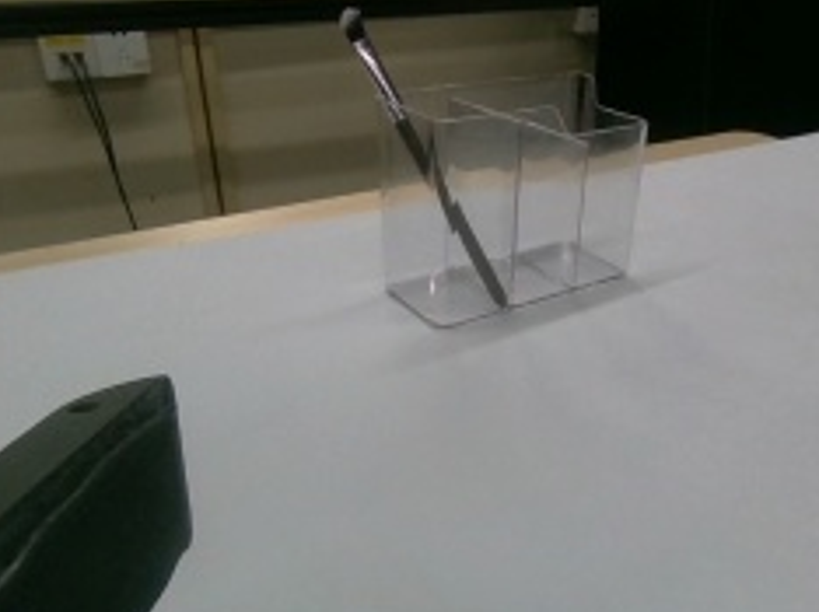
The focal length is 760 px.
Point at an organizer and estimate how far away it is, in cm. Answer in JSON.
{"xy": [533, 152], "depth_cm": 34.8}
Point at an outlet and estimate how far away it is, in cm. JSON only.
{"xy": [117, 61], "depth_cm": 130.0}
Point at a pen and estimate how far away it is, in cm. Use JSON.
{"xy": [351, 26], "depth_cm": 34.2}
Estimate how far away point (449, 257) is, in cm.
34.8
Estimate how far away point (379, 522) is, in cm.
25.1
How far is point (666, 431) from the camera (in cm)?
29.7
